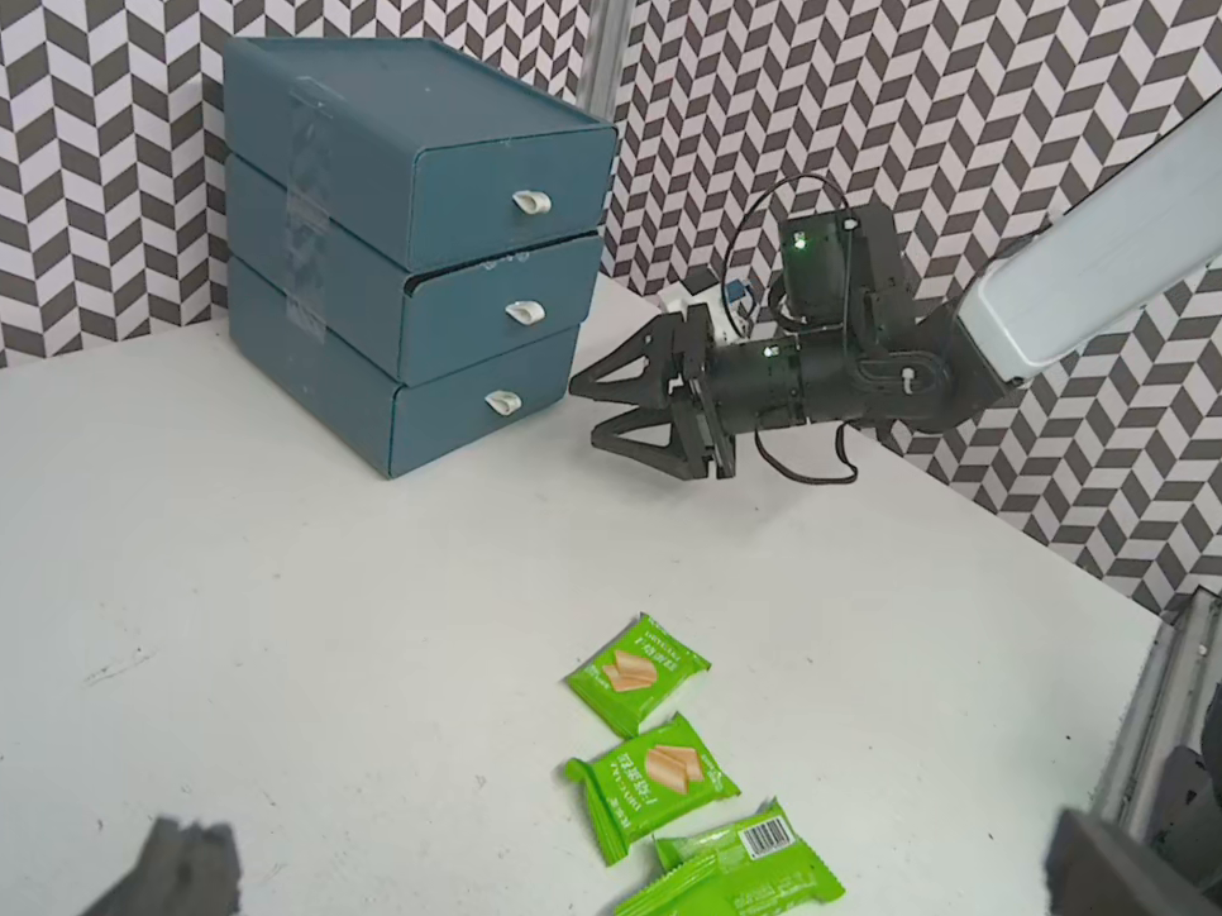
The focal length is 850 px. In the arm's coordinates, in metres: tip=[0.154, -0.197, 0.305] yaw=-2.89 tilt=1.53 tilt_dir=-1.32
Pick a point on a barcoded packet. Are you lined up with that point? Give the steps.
Barcoded packet: pixel (754, 849)
Where the gripper would land if lowered straight down: below the image
Error right in the image ~ 0.140 m
Error up in the image ~ 0.199 m
Image right, in the arm's axes = (cos(yaw), sin(yaw)) = (cos(-2.89), sin(-2.89)) = (-0.969, -0.249)
Image up, in the arm's axes = (-sin(yaw), cos(yaw)) = (0.249, -0.969)
Move = error right * image right + error up * image up = 0.140 * (-0.969, -0.249) + 0.199 * (0.249, -0.969) = (-0.086, -0.228) m
Goal = tip + move = (0.154, -0.197) + (-0.086, -0.228) = (0.068, -0.425) m
Distance to move = sqrt((-0.086)**2 + (-0.228)**2) = 0.244 m
Lined up (within 0.02 m)? 0.244 >= 0.02, so no
